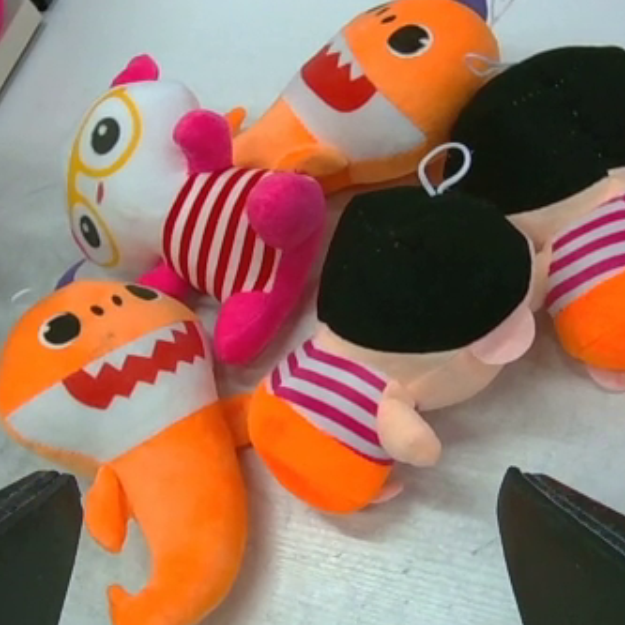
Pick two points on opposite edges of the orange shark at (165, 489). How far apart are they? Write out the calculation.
Physical size ≈ 19.0 cm
Edge pixels: (58, 290), (224, 597)
Apparent size = √((224 − 58)² + (597 − 290)²) = 349 px
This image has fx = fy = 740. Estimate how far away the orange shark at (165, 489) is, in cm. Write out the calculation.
Distance = focal length × physical size ÷ apparent size = 740 × 19.0 ÷ 349 = 40.3 cm
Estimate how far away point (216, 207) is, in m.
0.421
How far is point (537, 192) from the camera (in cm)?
37.0
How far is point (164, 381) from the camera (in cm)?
38.8
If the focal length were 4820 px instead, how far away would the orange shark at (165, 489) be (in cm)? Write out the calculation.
Distance = focal length × physical size ÷ apparent size = 4820 × 19.0 ÷ 349 = 262.4 cm
